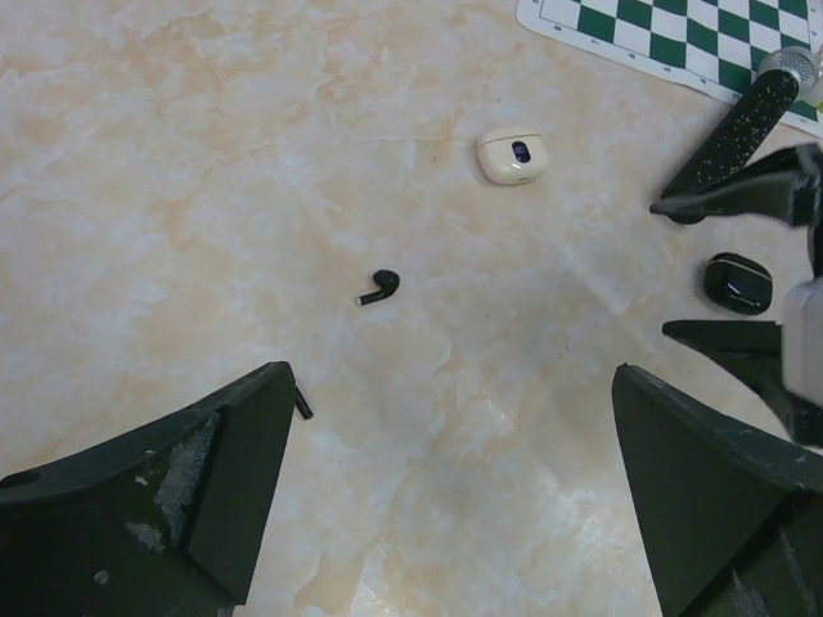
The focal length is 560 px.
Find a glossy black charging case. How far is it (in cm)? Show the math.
Location: (737, 283)
Opposite edges: (705, 271), (772, 297)
Size in the image = sqrt((772 - 705)**2 + (297 - 271)**2) = 72 px
Actual size ~ 5.4 cm
Distance from the camera = focal length * actual size / size in the image = 560 * 5.4 / 72 = 42.0 cm
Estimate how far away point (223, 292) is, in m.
0.35
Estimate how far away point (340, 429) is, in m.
0.34
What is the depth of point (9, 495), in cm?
6.3
